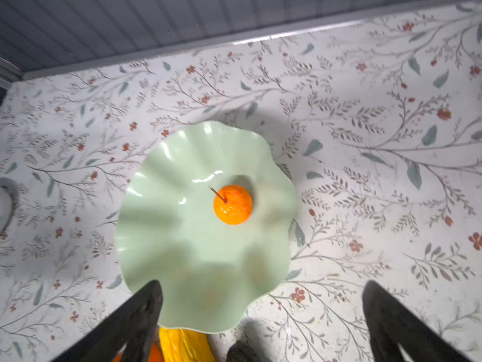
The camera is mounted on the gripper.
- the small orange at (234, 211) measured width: 2.0 inches
